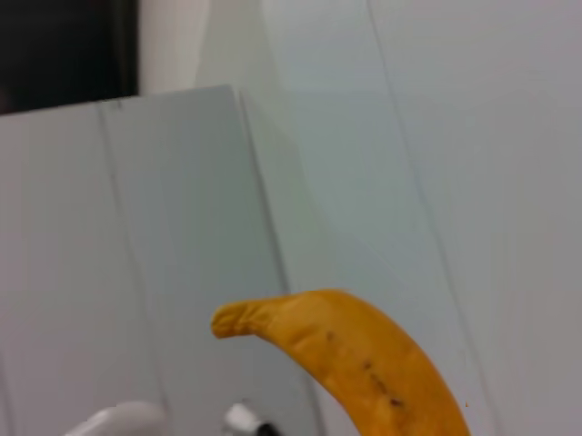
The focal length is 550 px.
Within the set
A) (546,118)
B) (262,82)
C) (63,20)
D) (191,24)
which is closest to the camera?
(546,118)

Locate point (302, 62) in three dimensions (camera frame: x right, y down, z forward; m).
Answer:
(0.010, -0.289, 1.009)

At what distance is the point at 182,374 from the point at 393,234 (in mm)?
840

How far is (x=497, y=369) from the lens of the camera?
684 millimetres

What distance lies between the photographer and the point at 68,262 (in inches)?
57.11

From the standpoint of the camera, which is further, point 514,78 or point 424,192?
point 424,192

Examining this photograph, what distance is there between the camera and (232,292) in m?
1.48

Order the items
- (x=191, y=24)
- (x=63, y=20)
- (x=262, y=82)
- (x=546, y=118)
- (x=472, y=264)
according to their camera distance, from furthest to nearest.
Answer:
(x=63, y=20) > (x=191, y=24) > (x=262, y=82) > (x=472, y=264) > (x=546, y=118)

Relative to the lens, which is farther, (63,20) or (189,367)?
(63,20)

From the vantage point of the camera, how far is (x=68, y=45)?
350.2 centimetres

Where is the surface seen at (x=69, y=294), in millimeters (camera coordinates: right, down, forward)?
(-590, 194, 1442)

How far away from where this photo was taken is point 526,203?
58.1 cm

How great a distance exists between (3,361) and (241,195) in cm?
73.8

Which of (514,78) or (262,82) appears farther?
(262,82)

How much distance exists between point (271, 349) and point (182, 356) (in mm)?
234

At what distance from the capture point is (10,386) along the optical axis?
1.41m

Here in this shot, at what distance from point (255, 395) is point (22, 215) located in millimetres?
772

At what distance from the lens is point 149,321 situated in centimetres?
145.2

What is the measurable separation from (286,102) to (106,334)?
2.582ft

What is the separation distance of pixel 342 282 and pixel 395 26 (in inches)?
19.78

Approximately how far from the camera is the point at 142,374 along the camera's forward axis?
1437mm

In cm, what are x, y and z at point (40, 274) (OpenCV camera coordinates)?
(-66.5, 14.2, 144.1)

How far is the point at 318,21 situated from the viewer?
920 millimetres
